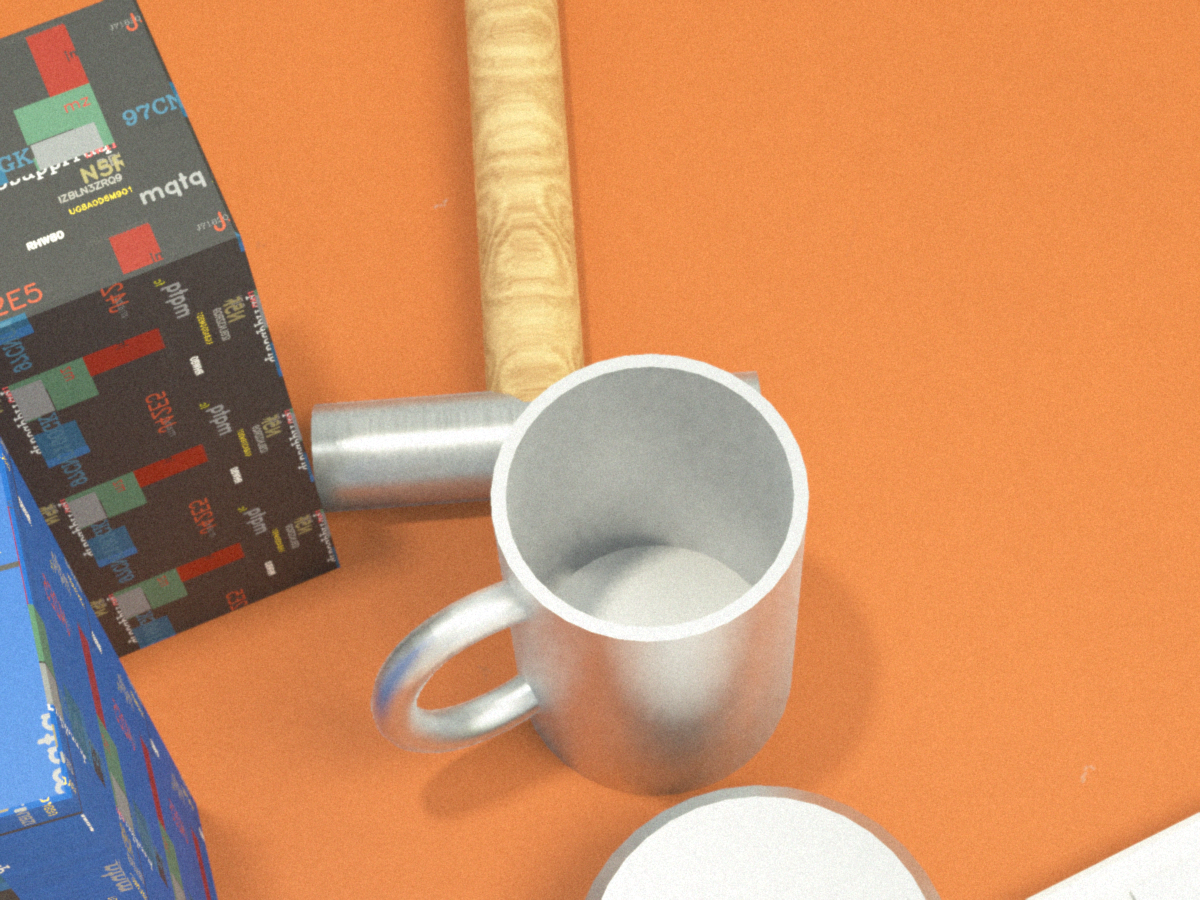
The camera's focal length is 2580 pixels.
(1) Which sits further from the lens, the mug at (x=636, y=544) or pixel (x=242, y=247)?
Solution: mug at (x=636, y=544)
(2) I want the depth gap: how far behind pixel (x=781, y=686) is pixel (x=1011, y=153), in cm? Just the number.
Solution: 9.2
(3) nearer the camera? pixel (x=742, y=724) or pixel (x=260, y=270)
Solution: pixel (x=742, y=724)
(4) dist pixel (x=742, y=724) to the mug at (x=636, y=544), in cm? Just the number.
Solution: 6.6
(5) Guess how far the hammer at (x=513, y=286) is from the lens. Give it in cm. Just the number.
Solution: 64.7
(6) Could you tell me how far apart pixel (x=242, y=247) and the hammer at (x=513, y=286) really are, in cm? Just the number.
Solution: 15.3
(7) How far away from the viewer does pixel (x=181, y=489) sit, in cm? Just the number.
Solution: 57.3
